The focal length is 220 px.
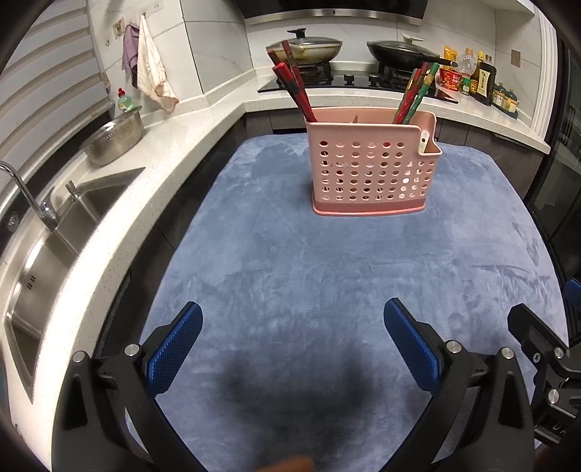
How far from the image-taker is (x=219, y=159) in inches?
21.78

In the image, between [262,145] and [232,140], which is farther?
[232,140]

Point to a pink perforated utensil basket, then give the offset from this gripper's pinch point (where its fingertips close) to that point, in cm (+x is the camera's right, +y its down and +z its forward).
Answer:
(370, 170), offset (10.1, -11.8, 13.3)

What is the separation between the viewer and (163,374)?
0.059 metres

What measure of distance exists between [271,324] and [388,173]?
0.236m

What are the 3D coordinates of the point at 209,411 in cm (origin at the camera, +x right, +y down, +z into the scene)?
(-8.9, 19.3, 17.6)

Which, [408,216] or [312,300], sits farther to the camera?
[408,216]

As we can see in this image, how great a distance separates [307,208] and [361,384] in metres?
0.258

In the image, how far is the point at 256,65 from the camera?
0.973m

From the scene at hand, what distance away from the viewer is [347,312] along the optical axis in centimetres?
23.6

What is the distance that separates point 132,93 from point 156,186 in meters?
0.665

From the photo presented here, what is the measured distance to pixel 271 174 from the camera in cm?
41.6

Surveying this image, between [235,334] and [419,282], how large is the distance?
233 mm

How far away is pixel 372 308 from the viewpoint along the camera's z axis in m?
0.234

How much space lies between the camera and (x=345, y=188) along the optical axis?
29.2 cm

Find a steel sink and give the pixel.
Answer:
(47, 254)

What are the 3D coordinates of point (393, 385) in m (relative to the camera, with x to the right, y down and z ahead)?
(0.105, 0.155, 0.174)

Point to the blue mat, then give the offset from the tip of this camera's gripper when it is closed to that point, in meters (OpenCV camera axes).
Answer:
(326,276), offset (0.044, 0.015, 0.138)

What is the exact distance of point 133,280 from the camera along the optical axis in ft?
0.963
